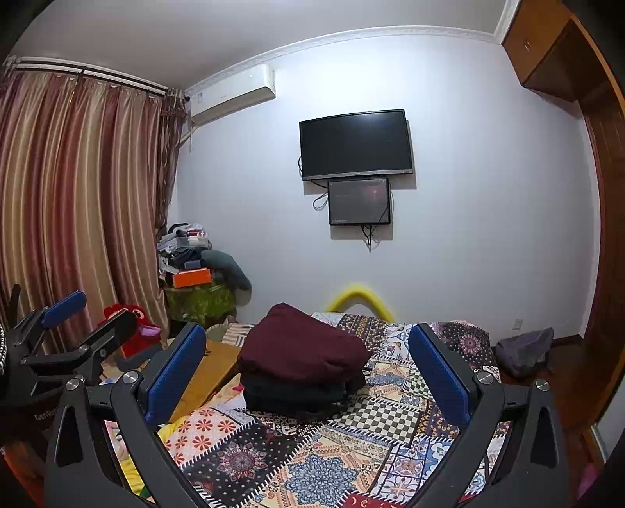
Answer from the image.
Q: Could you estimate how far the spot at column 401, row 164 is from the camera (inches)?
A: Looks like 50.7 inches.
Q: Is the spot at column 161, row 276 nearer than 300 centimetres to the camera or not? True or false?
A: true
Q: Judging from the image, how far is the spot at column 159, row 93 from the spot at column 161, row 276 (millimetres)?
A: Roughly 1724 millimetres.
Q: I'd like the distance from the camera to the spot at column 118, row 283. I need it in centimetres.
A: Close to 133.0 centimetres.
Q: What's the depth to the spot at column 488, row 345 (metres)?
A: 0.655 metres.
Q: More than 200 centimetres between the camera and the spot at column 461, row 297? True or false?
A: false
